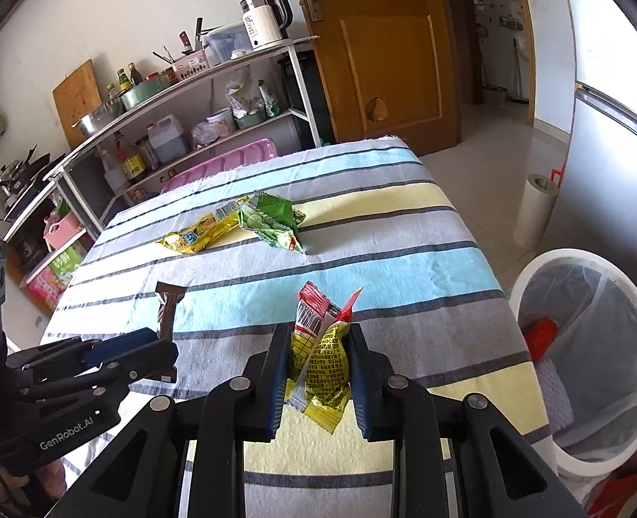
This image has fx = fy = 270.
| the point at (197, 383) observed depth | 16 cm |
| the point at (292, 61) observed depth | 77 cm |
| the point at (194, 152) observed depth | 108 cm |
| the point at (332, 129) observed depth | 112 cm |
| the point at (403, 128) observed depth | 119 cm |
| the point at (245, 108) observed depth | 104 cm |
